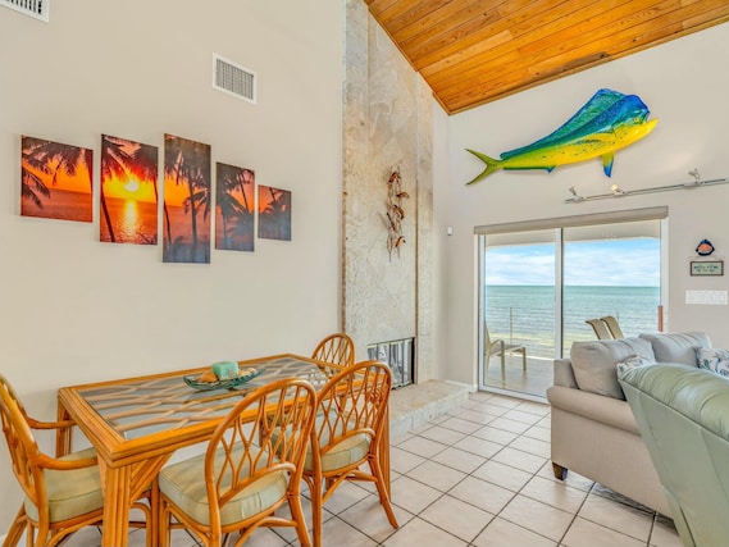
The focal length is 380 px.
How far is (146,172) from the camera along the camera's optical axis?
2.23m

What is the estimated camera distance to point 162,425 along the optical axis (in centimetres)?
144

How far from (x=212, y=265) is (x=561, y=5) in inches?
143

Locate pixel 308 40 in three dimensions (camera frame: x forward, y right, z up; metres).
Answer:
(3.20, -0.49, 1.98)

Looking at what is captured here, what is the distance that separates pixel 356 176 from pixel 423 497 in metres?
2.67

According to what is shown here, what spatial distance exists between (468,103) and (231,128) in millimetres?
3167

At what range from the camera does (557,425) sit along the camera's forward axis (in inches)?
104

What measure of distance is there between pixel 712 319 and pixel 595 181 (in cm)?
154

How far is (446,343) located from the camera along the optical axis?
482cm

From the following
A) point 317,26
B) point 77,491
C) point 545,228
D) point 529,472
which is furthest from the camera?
point 545,228

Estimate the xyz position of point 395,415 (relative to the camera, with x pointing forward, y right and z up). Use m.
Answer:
(3.36, 0.26, -1.25)

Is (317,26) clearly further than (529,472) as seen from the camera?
Yes

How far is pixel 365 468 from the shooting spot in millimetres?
2771

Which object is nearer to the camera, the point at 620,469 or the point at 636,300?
the point at 620,469

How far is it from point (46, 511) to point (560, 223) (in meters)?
4.39

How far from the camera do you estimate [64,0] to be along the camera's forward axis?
195 centimetres

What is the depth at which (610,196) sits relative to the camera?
3757mm

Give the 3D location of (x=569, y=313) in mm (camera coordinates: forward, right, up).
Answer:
(4129, 2159, -421)

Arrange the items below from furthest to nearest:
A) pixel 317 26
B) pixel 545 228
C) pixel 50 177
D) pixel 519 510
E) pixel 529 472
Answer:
pixel 545 228 → pixel 317 26 → pixel 529 472 → pixel 519 510 → pixel 50 177

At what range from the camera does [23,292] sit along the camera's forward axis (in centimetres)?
181

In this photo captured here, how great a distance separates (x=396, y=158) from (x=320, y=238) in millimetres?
1442

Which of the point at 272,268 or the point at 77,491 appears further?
the point at 272,268

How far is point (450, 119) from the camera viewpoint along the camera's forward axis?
4902 millimetres
